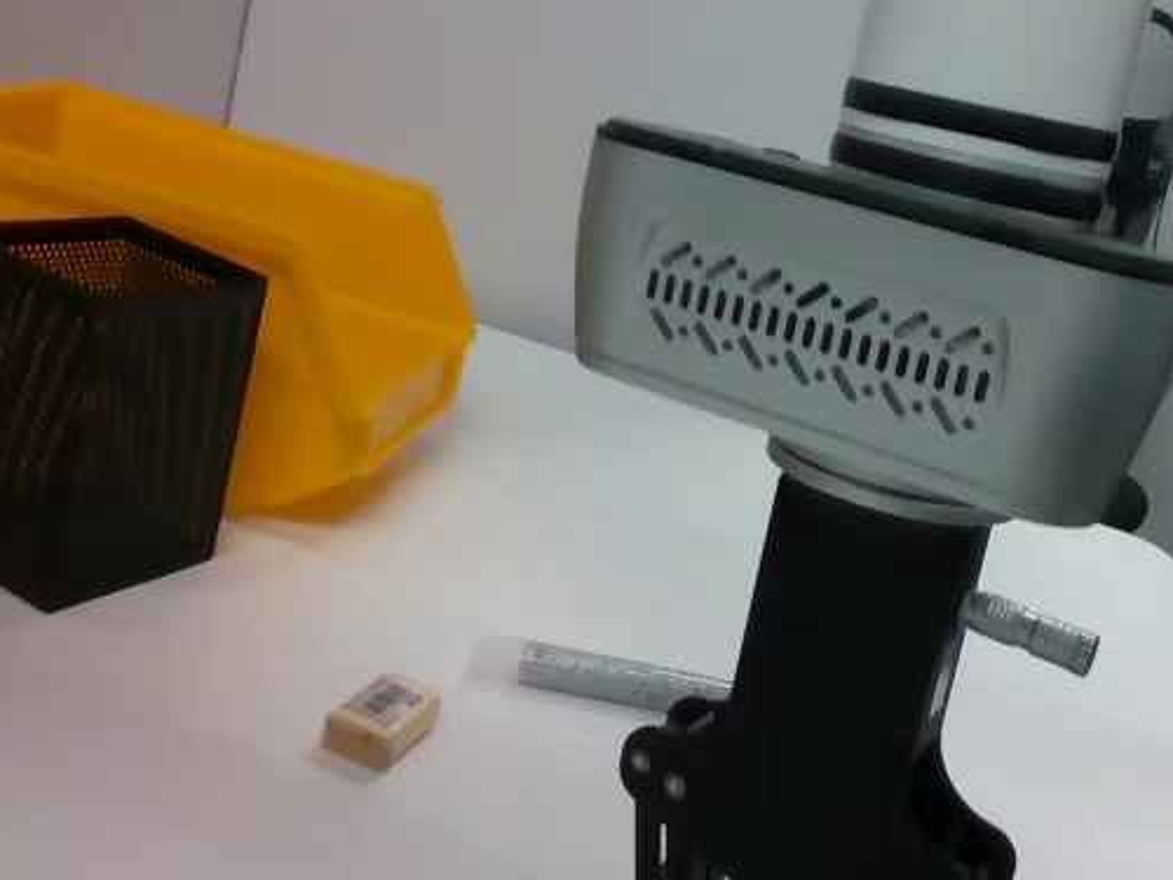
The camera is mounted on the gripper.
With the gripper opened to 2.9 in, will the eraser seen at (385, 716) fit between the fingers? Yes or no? yes
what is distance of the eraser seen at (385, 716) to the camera 43.5 cm from the camera.
